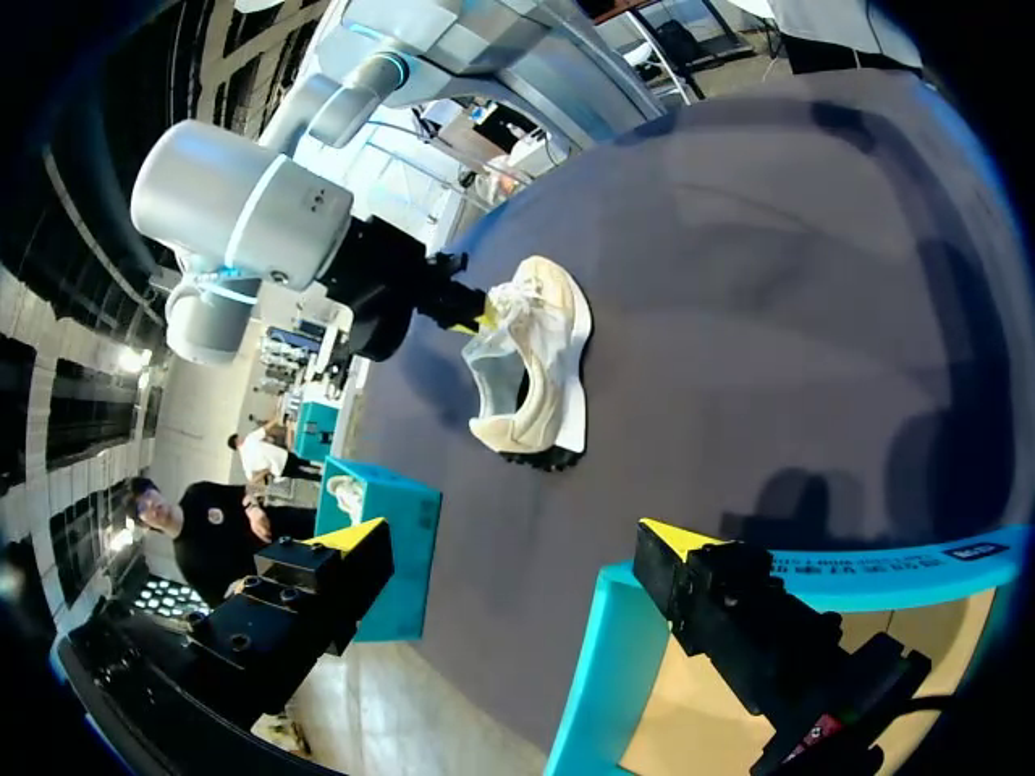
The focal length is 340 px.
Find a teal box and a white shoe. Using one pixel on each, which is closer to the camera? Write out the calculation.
Teal box: at (317, 419), depth: about 145.2 cm
White shoe: at (540, 335), depth: about 37.2 cm
Depths: 37.2 < 145.2
Closer: white shoe
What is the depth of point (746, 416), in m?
0.250
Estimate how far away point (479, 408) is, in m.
0.551
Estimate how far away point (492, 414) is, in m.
0.393
